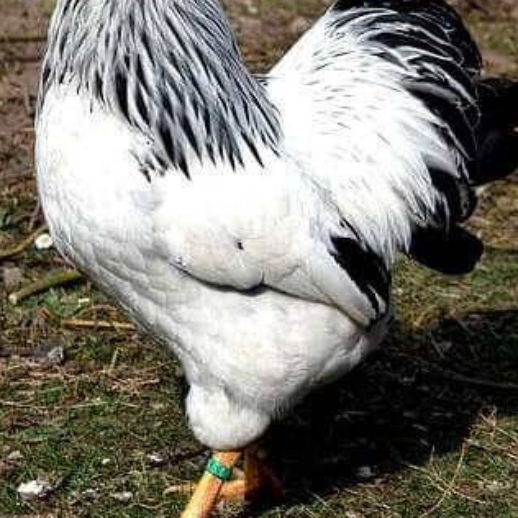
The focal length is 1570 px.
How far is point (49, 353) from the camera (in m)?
5.191
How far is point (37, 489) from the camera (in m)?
4.492
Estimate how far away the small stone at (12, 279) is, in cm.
559.4
